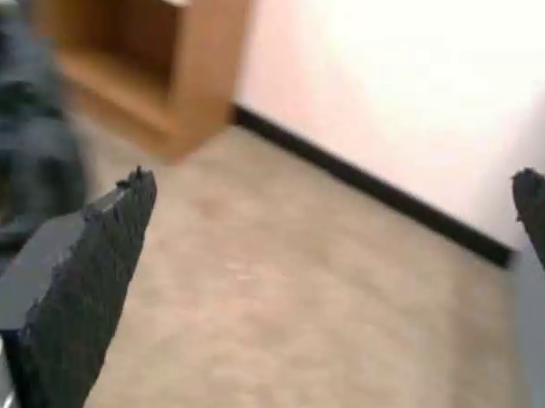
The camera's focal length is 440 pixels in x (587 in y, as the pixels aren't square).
> From the camera's point of view, is the spot at pixel (473, 201) more than 26 inches away? Return a boolean.
true
> Tell me how far it is between the spot at pixel (463, 195) and the spot at pixel (353, 96). I need it in inches.
13.6
> Give me the depth of the spot at pixel (531, 8). I need it in inches.
37.6
> please estimate depth for the spot at pixel (353, 96)
I need it in inches.
45.7
> Is the spot at pixel (183, 301) less than 23 inches from the camera? Return a boolean.
false
